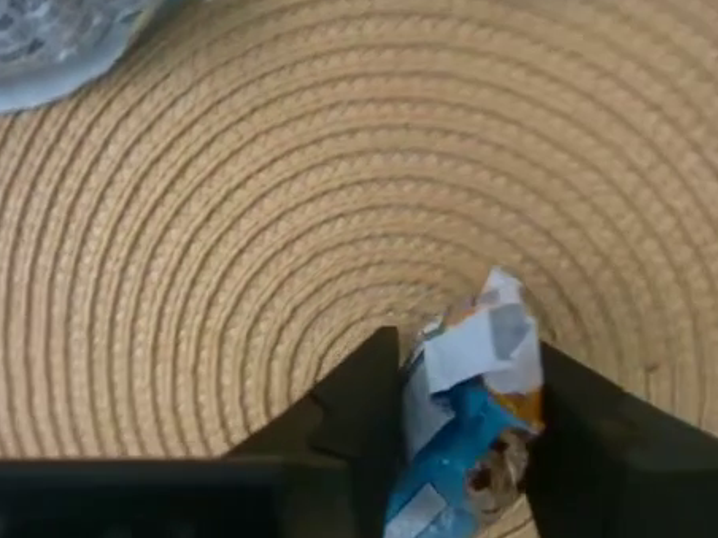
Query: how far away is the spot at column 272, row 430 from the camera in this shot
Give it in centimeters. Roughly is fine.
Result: In this image, the depth of the spot at column 272, row 430 is roughly 6 cm.
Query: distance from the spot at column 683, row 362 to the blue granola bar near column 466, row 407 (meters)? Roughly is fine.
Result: The real-world distance between the spot at column 683, row 362 and the blue granola bar near column 466, row 407 is approximately 0.05 m.
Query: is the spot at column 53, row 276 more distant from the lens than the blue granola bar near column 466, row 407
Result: Yes
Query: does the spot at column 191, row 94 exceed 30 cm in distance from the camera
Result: No
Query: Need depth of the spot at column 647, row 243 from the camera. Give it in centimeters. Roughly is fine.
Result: The camera sees the spot at column 647, row 243 at a depth of 10 cm.
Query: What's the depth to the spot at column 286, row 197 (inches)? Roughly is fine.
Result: From the lens, the spot at column 286, row 197 is about 4 in away.
